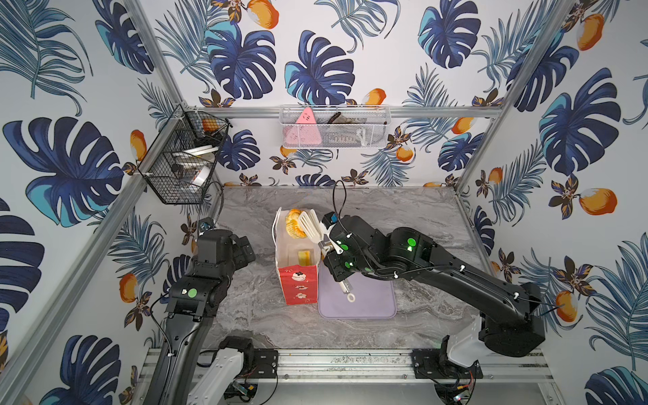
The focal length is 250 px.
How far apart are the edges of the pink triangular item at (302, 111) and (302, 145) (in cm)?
11.9
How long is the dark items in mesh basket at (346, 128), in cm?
18.0
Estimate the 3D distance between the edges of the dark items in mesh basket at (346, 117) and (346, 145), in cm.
11.1
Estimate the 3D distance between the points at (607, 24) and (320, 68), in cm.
74.2
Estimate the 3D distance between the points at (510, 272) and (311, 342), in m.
0.761
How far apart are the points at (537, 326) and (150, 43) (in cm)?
116.7
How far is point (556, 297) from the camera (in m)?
0.734
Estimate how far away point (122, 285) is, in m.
0.679
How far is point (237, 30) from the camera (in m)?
0.763
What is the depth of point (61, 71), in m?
0.526
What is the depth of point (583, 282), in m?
0.653
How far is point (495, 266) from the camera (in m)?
1.012
